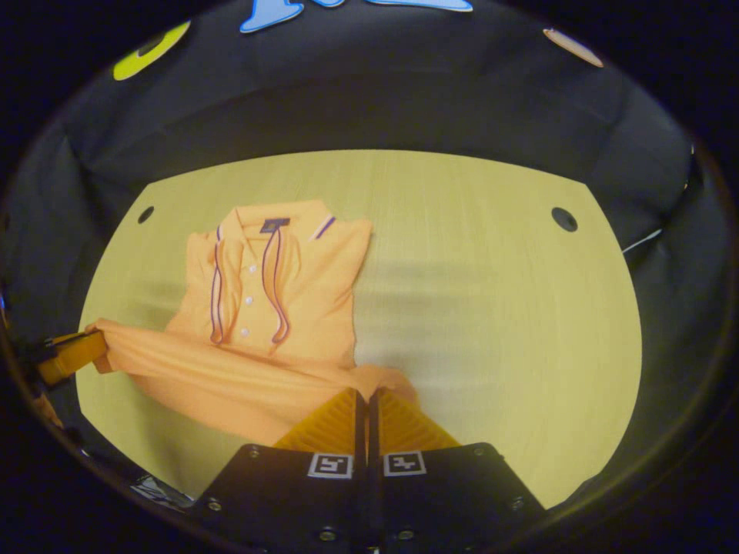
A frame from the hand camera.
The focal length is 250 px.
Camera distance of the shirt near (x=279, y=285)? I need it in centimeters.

26.7 cm

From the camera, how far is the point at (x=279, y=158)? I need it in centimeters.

44.4 cm

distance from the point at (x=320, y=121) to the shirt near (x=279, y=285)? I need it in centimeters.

36.1 cm

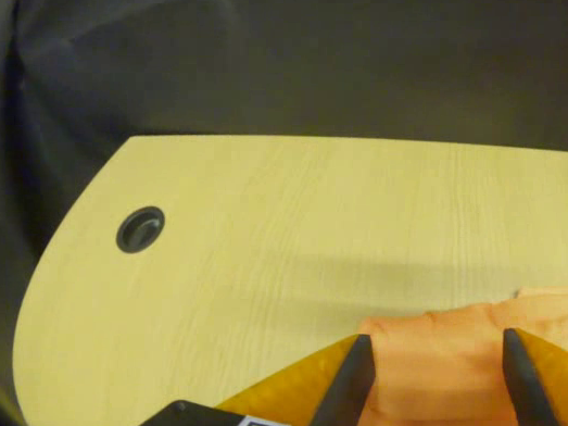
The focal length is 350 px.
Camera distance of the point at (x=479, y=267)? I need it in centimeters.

21.0 cm

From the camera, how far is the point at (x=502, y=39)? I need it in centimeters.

21.5 cm

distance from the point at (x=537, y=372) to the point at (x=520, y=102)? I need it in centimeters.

28.2 cm

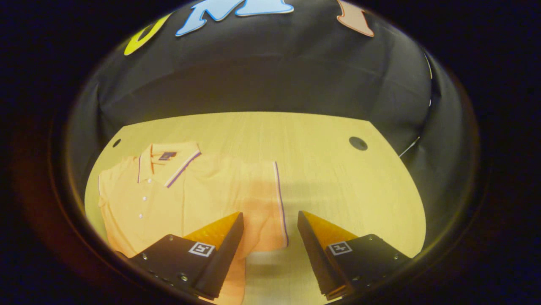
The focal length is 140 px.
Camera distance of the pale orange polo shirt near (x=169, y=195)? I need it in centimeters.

17.9 cm

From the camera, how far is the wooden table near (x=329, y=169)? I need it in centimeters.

23.7 cm

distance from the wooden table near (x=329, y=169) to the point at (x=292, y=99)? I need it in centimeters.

28.3 cm

